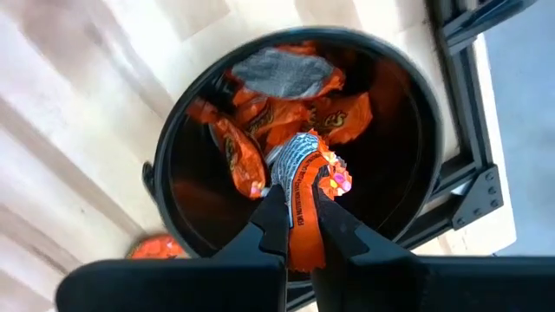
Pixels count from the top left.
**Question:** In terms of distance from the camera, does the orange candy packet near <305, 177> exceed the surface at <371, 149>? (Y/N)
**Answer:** N

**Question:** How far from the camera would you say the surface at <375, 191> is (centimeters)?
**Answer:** I'd say 19.3 cm.

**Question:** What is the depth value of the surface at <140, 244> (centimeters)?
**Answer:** 27.1 cm, roughly.

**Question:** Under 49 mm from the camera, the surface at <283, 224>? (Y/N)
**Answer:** N

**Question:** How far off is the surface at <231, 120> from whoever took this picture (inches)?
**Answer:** It's roughly 8.1 in from the lens.

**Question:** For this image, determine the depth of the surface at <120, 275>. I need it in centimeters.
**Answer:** Somewhere near 3.4 cm.

